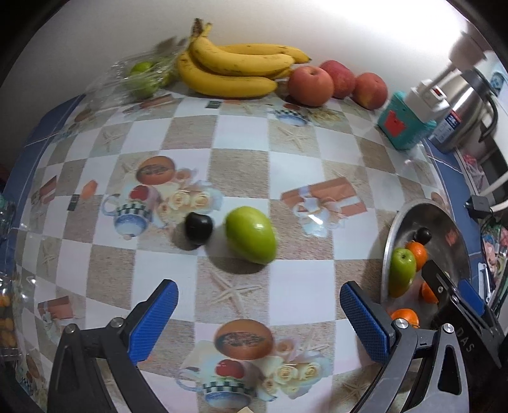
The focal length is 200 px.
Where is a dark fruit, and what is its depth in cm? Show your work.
Pixel: (198, 225)
Edges: (184, 225), (212, 232)
Span in the image = √((212 − 184)² + (232 − 225)²) = 29 px
Real span ≈ 2.5 cm
Distance = focal length × real span / span in the image = 200 × 2.5 / 29 = 17.2 cm
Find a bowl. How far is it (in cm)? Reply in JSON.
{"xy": [406, 220], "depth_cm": 19.1}
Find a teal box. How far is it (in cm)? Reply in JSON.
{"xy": [397, 121], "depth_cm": 23.0}
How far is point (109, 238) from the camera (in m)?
0.170
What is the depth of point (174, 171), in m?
0.202
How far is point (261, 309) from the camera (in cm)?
16.5
